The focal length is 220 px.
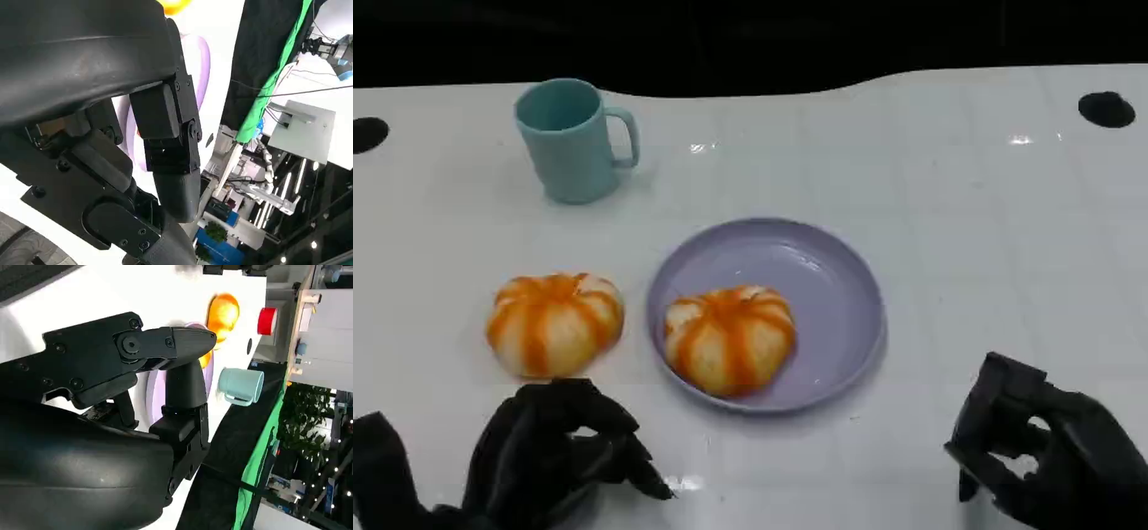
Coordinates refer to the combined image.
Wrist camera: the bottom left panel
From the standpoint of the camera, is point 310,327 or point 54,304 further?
point 310,327

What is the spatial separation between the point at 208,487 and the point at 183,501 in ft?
1.19

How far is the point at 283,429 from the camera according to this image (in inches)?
153.92

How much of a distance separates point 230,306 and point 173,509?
44.4 centimetres

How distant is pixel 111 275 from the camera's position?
201mm

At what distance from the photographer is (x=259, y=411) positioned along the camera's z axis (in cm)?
101.9

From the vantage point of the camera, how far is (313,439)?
396.1 cm

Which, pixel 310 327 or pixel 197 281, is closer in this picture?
pixel 197 281

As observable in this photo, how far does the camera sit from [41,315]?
16.0 centimetres

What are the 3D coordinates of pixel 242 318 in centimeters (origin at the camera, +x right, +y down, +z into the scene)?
(18.2, -22.2, 59.2)

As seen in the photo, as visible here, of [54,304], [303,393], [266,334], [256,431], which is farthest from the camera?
[303,393]

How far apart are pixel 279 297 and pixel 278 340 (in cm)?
38.5

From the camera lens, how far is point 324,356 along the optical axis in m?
2.06

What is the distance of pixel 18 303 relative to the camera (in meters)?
0.15

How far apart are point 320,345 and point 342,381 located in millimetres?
483

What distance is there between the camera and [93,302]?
0.19m

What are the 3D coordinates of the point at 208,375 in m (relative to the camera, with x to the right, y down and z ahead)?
(0.060, -0.045, 0.414)

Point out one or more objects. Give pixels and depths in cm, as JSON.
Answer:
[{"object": "plate", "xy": [155, 384], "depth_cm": 27.3}, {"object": "bread", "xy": [223, 315], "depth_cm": 39.5}, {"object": "mug", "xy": [240, 385], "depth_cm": 51.9}]
